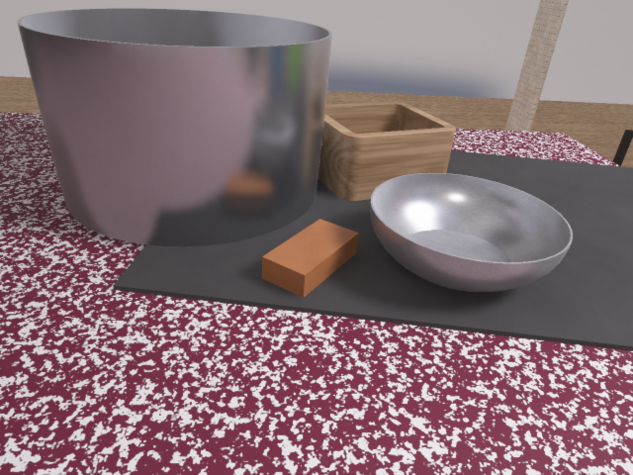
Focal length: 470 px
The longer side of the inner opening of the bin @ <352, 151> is 80mm.
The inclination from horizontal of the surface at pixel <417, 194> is 65°.
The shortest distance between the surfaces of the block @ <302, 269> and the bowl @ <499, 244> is 10mm.
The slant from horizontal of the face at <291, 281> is 90°.
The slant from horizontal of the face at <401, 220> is 42°.
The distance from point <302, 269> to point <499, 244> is 136mm.
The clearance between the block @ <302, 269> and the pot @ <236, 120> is 25mm.
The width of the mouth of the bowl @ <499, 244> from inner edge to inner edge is 109mm.
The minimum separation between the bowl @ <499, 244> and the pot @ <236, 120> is 50mm.
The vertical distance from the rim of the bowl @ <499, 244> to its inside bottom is 32mm.
